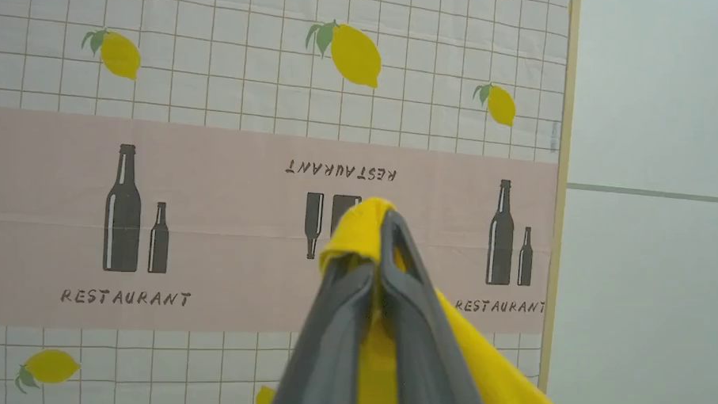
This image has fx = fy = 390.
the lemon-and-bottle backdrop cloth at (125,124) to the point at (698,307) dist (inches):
52.2
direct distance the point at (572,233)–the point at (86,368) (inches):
37.5
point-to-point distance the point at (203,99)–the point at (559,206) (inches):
23.8
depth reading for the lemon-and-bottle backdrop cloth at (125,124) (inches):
20.9
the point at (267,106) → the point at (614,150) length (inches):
31.6
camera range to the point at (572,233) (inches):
34.5
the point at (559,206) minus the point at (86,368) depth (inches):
5.2
